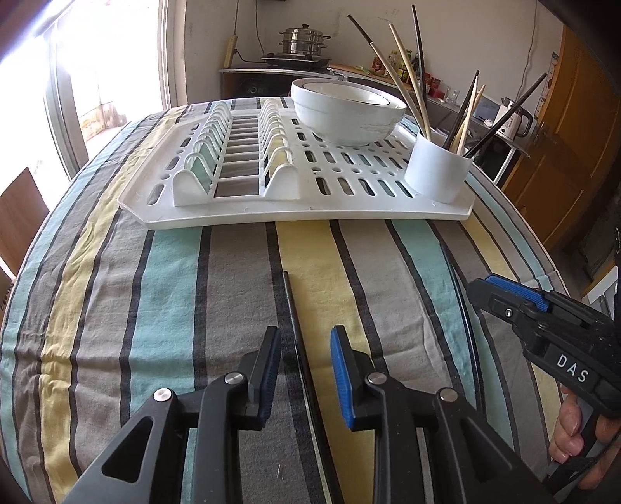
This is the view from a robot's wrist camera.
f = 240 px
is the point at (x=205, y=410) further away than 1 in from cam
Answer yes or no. Yes.
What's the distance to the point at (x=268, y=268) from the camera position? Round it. Approximately 16 cm.
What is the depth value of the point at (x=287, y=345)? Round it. Maybe 13 cm.
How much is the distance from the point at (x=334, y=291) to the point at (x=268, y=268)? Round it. About 5 cm apart.
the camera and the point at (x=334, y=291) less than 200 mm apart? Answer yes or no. Yes.
